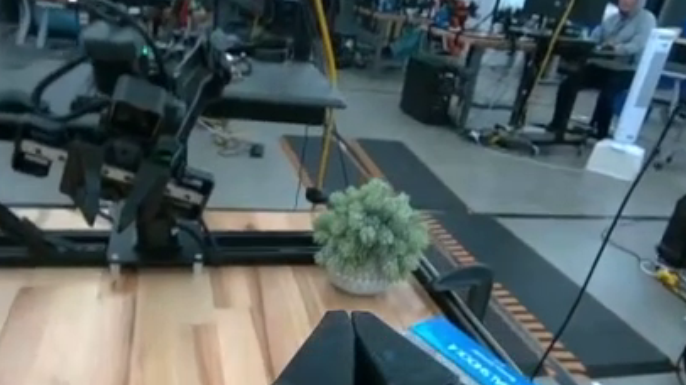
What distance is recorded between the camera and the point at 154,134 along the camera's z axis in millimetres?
522

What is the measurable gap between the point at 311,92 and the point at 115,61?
27.26 inches

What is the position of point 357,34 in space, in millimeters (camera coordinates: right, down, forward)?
(123, -1493, 5346)

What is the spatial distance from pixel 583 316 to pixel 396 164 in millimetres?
1653

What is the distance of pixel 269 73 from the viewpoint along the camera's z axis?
1.306 m

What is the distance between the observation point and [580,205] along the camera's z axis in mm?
3458

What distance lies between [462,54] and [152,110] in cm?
445.8

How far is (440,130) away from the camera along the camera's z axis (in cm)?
455.3

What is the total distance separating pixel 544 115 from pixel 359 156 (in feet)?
6.083

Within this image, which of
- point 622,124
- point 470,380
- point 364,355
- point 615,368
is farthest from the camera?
point 622,124

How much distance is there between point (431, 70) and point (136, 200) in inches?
165.23

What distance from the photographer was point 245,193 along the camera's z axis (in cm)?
289.5

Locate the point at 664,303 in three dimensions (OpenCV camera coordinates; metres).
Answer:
(1.437, 0.499, 2.505)

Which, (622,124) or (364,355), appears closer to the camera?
(364,355)

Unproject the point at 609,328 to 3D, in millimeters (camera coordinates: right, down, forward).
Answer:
(1070, 552, 2237)

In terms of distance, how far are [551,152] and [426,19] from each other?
5.232 ft

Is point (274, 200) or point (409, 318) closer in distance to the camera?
point (409, 318)

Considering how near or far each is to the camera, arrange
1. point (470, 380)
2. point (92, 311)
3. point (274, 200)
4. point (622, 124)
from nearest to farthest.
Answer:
point (470, 380) < point (92, 311) < point (274, 200) < point (622, 124)

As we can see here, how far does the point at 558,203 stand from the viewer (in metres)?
3.428

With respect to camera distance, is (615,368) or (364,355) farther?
(615,368)

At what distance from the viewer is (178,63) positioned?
0.713 m

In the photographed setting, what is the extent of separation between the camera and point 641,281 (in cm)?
268.7

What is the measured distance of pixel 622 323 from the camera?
7.527 ft
